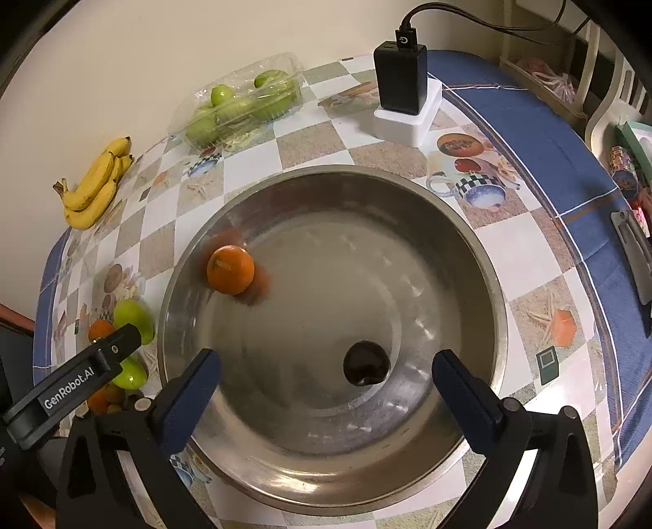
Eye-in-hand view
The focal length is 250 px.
Prompt: What's the z-distance of the steel bowl at (481,261) from the camera? No need to be exact. Spell it out.
Response: thirteen centimetres

Prompt: Check if the white block at (399,127) is closer to camera than the dark plum at (367,363).
Response: no

Prompt: From this vantage point, how far off is the orange at (230,269)? No need to be exact. Spell it out.
Response: seventeen centimetres

Prompt: What depth would a depth sensor at the camera report for pixel (316,91)? No need to be exact. Spell it out.
Response: twenty-eight centimetres

